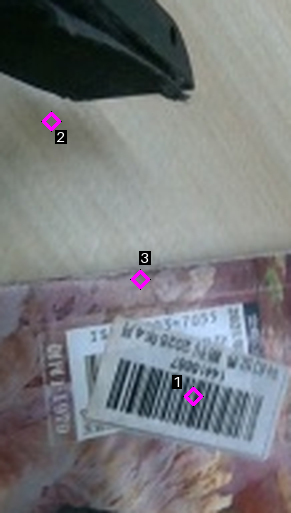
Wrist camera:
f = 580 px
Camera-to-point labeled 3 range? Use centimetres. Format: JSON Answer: {"answer_cm": 11.6}
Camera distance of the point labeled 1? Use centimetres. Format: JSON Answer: {"answer_cm": 11.8}
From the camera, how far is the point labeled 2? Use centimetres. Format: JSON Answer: {"answer_cm": 11.2}
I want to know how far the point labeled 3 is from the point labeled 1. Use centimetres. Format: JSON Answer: {"answer_cm": 2.6}
